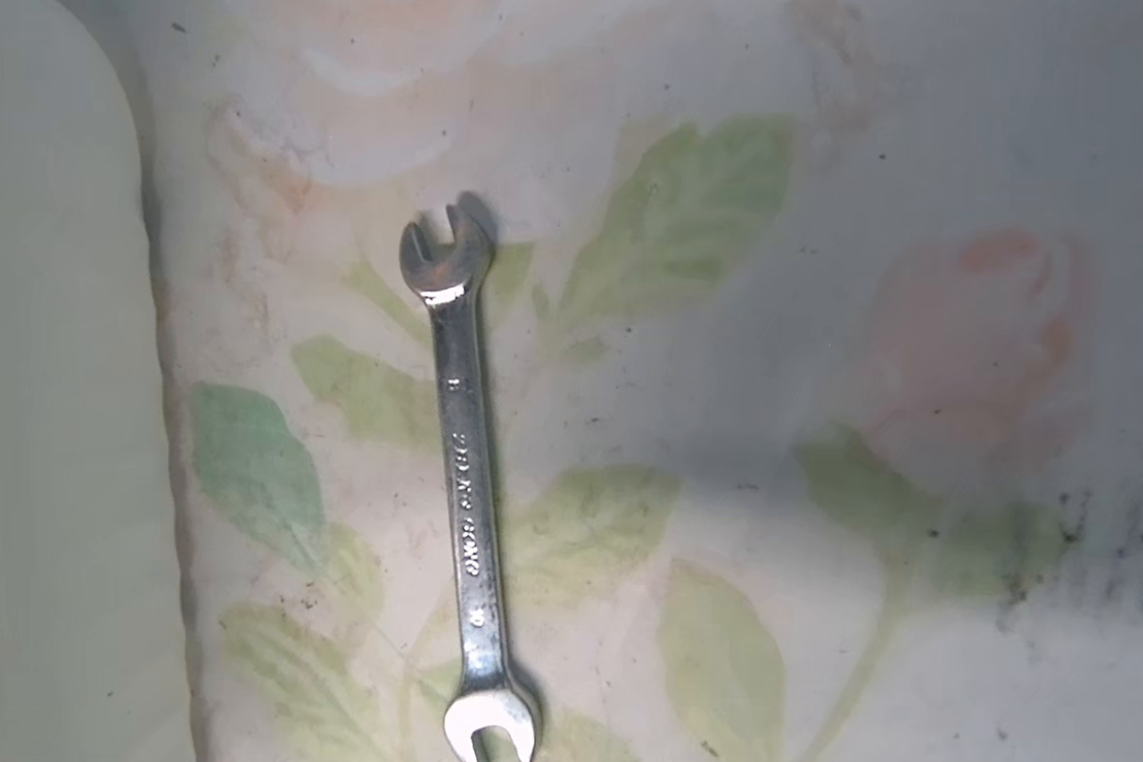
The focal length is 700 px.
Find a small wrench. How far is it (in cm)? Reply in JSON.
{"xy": [442, 268], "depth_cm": 15.3}
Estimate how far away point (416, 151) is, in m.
0.16
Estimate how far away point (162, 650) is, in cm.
16.9
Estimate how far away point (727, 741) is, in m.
0.16
